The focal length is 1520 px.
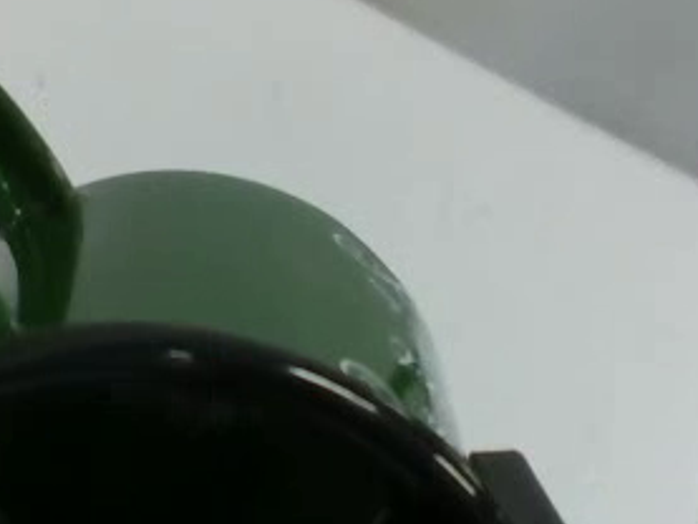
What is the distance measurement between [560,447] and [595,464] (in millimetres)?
11

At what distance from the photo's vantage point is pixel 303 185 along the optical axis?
49.8 cm

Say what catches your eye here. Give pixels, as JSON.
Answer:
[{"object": "green mug", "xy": [248, 275]}]

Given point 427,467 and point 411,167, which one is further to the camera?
point 411,167

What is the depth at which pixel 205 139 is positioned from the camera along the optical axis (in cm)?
49.9

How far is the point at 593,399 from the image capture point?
0.469 metres

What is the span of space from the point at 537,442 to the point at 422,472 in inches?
12.17

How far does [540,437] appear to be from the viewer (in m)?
0.451

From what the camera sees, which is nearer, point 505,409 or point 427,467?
point 427,467

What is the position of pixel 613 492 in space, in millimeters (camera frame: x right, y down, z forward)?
(76, 66, 443)

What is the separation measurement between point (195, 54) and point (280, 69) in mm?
31

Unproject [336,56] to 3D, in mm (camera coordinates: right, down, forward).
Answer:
(-5, -73, 553)

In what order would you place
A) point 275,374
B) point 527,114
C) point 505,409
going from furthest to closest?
point 527,114 > point 505,409 > point 275,374

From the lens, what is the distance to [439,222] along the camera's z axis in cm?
50.7

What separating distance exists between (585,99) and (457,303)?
0.694 metres

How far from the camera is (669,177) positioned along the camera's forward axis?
22.08 inches

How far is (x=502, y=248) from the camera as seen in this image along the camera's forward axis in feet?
1.664

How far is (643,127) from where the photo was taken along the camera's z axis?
1158 mm
